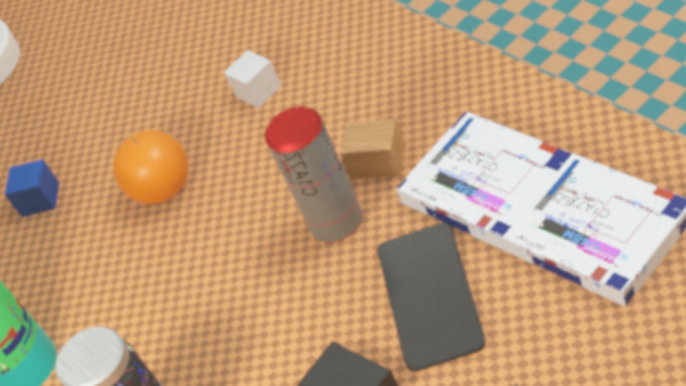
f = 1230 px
**Has the cube at column 253, row 79 got more than 3000 mm of space between it and the camera? (yes/no)**
no

**Hey, which is nearer the camera, the block at column 32, row 187 or the spot at column 595, row 79?**
the block at column 32, row 187

**Depth reading at the spot at column 458, row 194?**
~1116 mm

**Pick the farther one: the spot at column 540, row 218 or the spot at column 553, row 61.**
the spot at column 553, row 61

**Looking at this photo, is the spot at column 474, row 147 farther from the camera than the spot at column 114, row 344? (yes/no)**
yes

